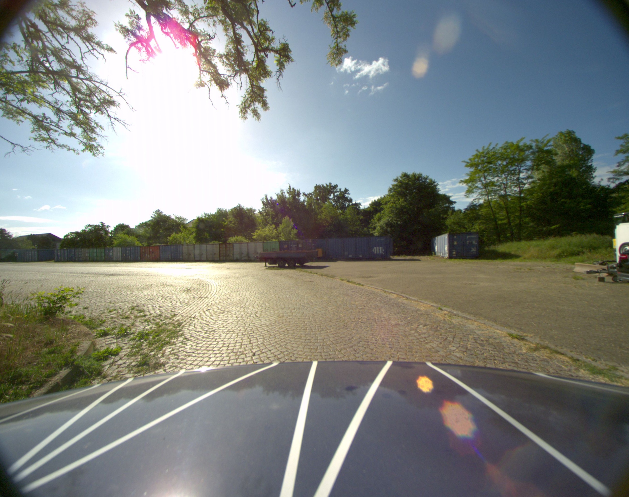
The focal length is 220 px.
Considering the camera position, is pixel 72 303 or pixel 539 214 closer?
pixel 72 303

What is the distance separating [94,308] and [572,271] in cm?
2067

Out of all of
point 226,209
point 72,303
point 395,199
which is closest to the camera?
point 72,303

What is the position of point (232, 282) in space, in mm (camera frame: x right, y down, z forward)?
(-4299, 1633, 11344)

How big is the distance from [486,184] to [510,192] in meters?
3.05

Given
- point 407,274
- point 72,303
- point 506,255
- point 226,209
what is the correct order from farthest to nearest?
point 226,209, point 506,255, point 407,274, point 72,303

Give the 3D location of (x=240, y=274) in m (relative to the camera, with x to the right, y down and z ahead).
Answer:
(-5.15, 1.59, 15.04)

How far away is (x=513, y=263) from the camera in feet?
55.0

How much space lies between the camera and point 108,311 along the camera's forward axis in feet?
21.1

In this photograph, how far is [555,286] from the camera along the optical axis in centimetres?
825

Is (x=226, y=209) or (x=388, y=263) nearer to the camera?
(x=388, y=263)

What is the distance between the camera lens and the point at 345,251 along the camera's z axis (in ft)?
83.8

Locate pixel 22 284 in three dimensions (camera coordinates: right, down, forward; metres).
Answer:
(-16.09, 1.83, 12.13)

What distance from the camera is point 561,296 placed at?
21.8 ft

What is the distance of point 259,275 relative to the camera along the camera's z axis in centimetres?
1442

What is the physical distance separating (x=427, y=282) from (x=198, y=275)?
1419 centimetres

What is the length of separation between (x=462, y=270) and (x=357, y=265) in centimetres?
807

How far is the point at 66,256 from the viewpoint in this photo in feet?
151

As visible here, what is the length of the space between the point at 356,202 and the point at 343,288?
2800 inches

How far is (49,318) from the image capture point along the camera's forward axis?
4.66 metres

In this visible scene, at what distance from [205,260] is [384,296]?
31.2 metres

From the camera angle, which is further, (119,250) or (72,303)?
(119,250)

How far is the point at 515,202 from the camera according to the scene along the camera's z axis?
28.4m
